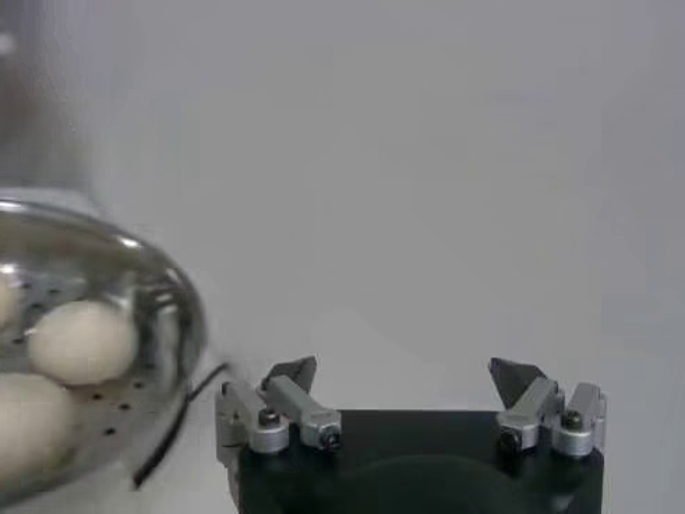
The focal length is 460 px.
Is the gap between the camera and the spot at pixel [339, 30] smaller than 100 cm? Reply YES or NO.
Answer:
YES
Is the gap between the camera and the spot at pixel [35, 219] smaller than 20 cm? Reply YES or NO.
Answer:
NO
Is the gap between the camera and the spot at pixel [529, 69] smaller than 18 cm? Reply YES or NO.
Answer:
NO
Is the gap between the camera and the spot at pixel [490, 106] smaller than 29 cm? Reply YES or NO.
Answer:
NO
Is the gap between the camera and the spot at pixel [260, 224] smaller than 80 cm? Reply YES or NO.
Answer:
YES
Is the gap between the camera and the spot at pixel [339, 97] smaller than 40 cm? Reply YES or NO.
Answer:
NO
